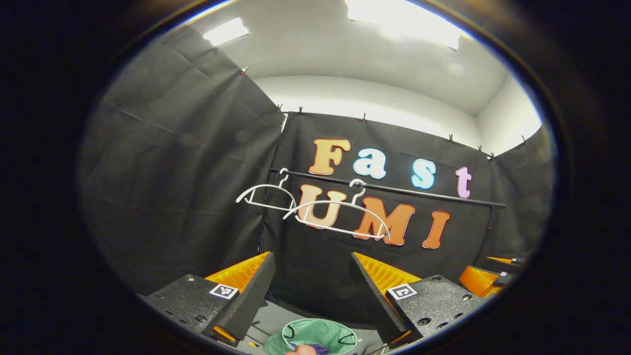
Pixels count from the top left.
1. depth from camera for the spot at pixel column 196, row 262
58.1 centimeters or so.
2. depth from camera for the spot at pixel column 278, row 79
189.9 centimeters or so.
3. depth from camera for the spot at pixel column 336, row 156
102.9 centimeters or so.
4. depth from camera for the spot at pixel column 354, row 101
152.2 centimeters or so.
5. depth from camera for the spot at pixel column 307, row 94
170.4 centimeters or so.
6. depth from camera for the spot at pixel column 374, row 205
90.6 centimeters or so.
